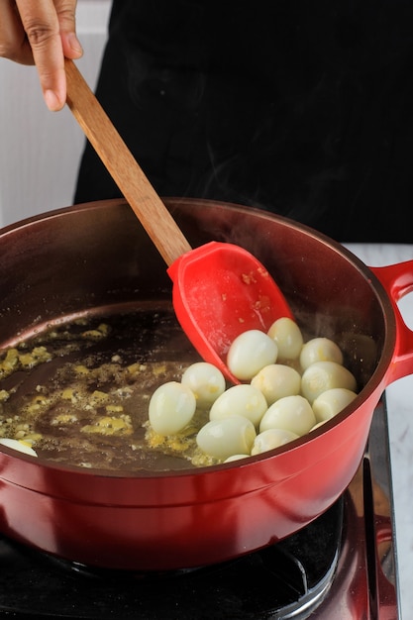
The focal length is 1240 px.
Q1. the peeled egg at column 227, row 437 vs the wooden spatula handle at column 123, row 168, which is further away
A1. the wooden spatula handle

Q2. Which one is less deep in the scene, pixel column 89, row 438 or pixel column 48, row 474?
A2. pixel column 48, row 474

Q3. For the log: distance between pixel column 48, row 474 and the peeled egg at column 227, row 437?
A3. around 10.7 cm

Q4. Using depth, how far is the red silicone spatula at column 193, row 273 from the wooden spatula handle at column 123, row 168?
A4. around 7.0 cm

